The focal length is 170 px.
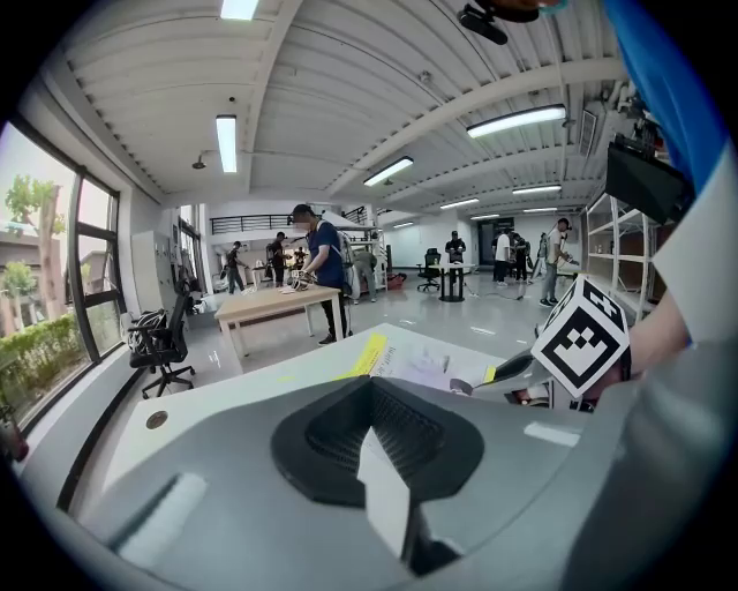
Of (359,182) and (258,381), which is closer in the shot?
(258,381)

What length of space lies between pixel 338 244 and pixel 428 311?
6.996 feet

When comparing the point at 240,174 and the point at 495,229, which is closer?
the point at 240,174

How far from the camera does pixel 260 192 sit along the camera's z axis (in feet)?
10.701

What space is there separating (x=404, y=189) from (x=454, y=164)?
1.693m

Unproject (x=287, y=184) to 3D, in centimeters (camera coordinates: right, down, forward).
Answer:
(-179.2, -245.4, 338.8)

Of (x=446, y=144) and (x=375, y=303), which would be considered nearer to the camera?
(x=446, y=144)

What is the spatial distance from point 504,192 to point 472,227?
1.766 metres

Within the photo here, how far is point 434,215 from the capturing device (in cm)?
530.7

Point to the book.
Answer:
(415, 361)

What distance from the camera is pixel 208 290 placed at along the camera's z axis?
5427mm

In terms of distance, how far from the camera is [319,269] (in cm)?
176.9

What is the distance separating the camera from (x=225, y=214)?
190.13 inches

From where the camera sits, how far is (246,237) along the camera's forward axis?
5182mm

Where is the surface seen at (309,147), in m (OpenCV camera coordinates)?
(-0.907, -2.307, 2.224)

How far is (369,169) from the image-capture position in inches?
127.68

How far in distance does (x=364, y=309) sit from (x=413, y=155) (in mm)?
3150

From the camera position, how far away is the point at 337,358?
17.21 inches
